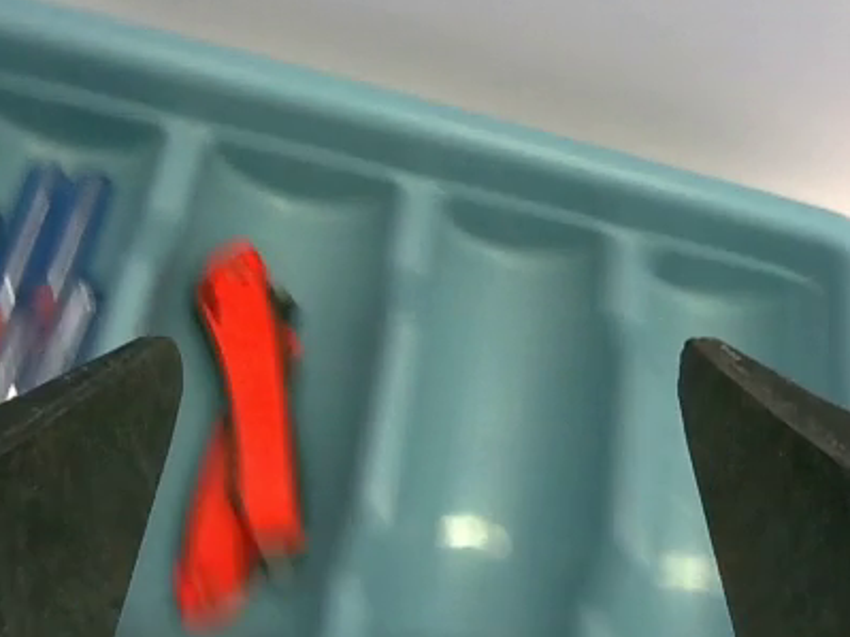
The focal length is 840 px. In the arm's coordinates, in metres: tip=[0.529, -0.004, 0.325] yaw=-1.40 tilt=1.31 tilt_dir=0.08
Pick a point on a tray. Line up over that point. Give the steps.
Tray: at (503, 591)
Going straight down, the gripper lands at: (257, 516)
Gap right in the image ~ 0.130 m
Gap up in the image ~ -0.030 m
Image right, in the arm's axes = (cos(yaw), sin(yaw)) = (cos(-1.40), sin(-1.40)) = (0.170, -0.985)
Image up, in the arm's axes = (-sin(yaw), cos(yaw)) = (0.985, 0.170)
Move = gap right * image right + gap up * image up = 0.130 * (0.170, -0.985) + (-0.030) * (0.985, 0.170) = (-0.007, -0.133) m
New position = tip + move = (0.529, -0.004) + (-0.007, -0.133) = (0.522, -0.137) m
Length of the move = sqrt((-0.007)**2 + (-0.133)**2) = 0.133 m
Lined up before the move (within 0.02 m)? 0.133 >= 0.02, so no
